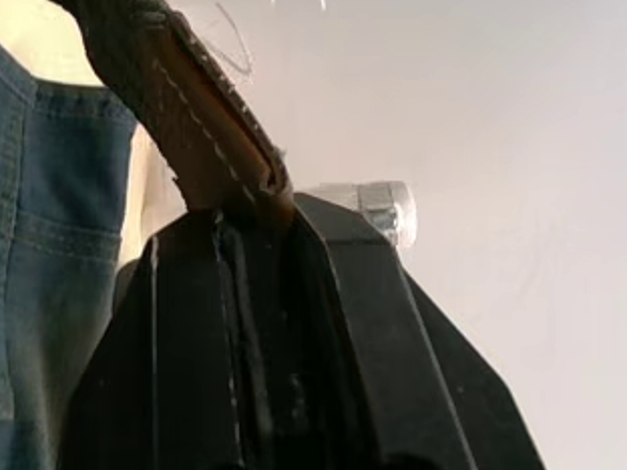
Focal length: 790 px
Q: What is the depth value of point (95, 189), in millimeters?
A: 361 mm.
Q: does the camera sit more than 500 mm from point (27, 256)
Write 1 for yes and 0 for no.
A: 0
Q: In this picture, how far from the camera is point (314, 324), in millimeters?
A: 69 mm.
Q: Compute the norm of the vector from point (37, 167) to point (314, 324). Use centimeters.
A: 31.5 cm.
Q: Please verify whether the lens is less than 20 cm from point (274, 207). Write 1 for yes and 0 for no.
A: 1
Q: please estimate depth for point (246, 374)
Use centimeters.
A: 6.6 cm.
